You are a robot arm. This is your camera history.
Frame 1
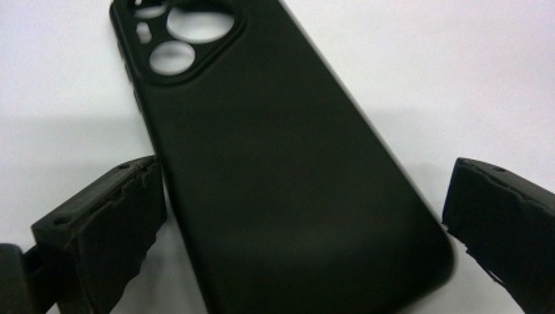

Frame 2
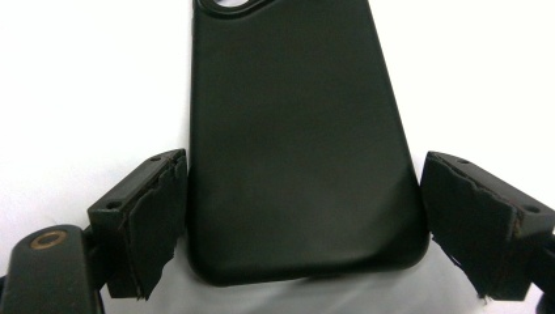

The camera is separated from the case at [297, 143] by 8.9 cm.
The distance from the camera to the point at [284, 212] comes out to 8.1 cm.
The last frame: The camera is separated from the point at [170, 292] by 8.6 cm.
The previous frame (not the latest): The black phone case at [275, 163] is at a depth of 9.8 cm.
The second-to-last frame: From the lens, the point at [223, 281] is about 8.1 cm away.
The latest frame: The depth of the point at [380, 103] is 9.5 cm.
